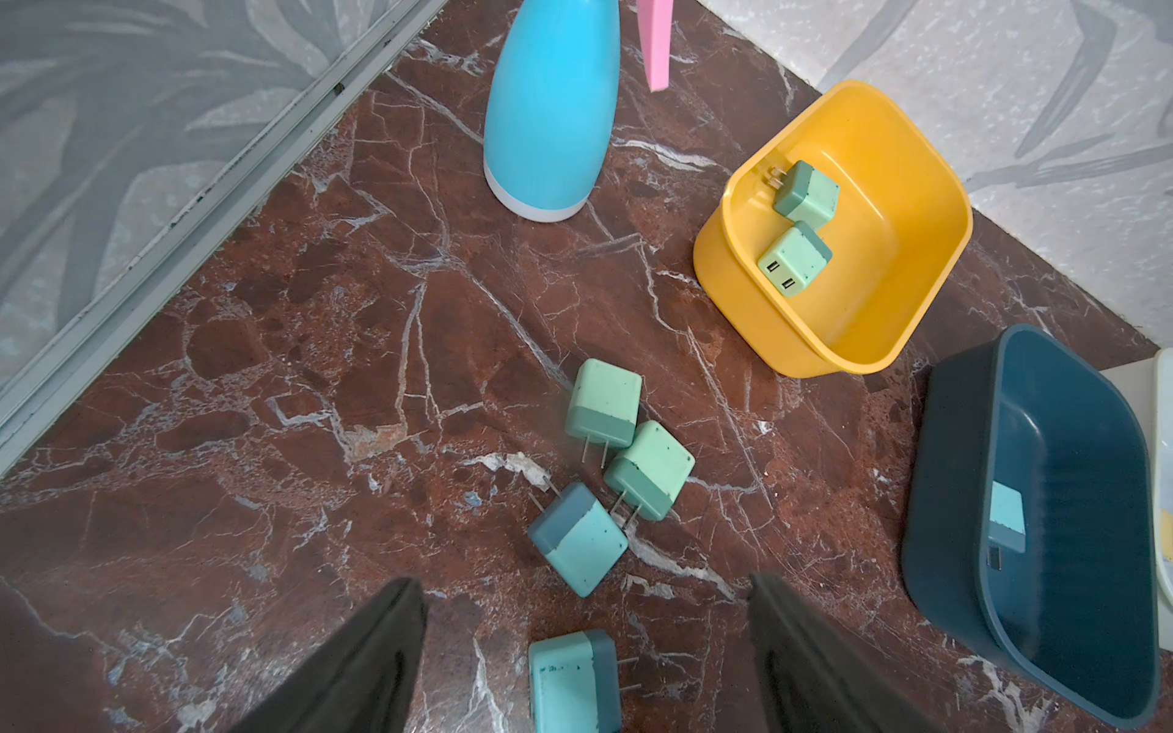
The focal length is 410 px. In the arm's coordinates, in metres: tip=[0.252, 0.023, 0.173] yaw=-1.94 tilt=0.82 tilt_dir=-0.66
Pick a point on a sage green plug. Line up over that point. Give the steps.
Sage green plug: at (605, 398)
Spot straight below the gripper: (504, 539)
Error right in the picture ≈ 0.056 m
Error up in the picture ≈ 0.077 m
Picture right, in the arm's axes = (cos(yaw), sin(yaw)) = (cos(-1.94), sin(-1.94)) = (-0.361, -0.933)
Picture up, in the arm's axes = (-sin(yaw), cos(yaw)) = (0.933, -0.361)
Move = error right · picture right + error up · picture up = 0.056 · (-0.361, -0.933) + 0.077 · (0.933, -0.361) = (0.052, -0.080) m
New position = tip + move = (0.252, 0.023) + (0.052, -0.080) = (0.304, -0.057) m
Distance to move = √(0.052² + (-0.080)²) = 0.095 m
Lined up already (within 0.02 m)? 0.095 ≥ 0.02, so no
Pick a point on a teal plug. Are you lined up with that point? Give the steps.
Teal plug: at (649, 469)
Spot straight below the gripper: (504, 539)
Error right in the picture ≈ 0.084 m
Error up in the picture ≈ 0.037 m
Picture right, in the arm's axes = (cos(yaw), sin(yaw)) = (cos(-1.94), sin(-1.94)) = (-0.361, -0.933)
Picture up, in the arm's axes = (-sin(yaw), cos(yaw)) = (0.933, -0.361)
Move = error right · picture right + error up · picture up = 0.084 · (-0.361, -0.933) + 0.037 · (0.933, -0.361) = (0.004, -0.092) m
New position = tip + move = (0.252, 0.023) + (0.004, -0.092) = (0.256, -0.069) m
Distance to move = √(0.004² + (-0.092)²) = 0.092 m
Lined up (within 0.02 m)? 0.092 ≥ 0.02, so no
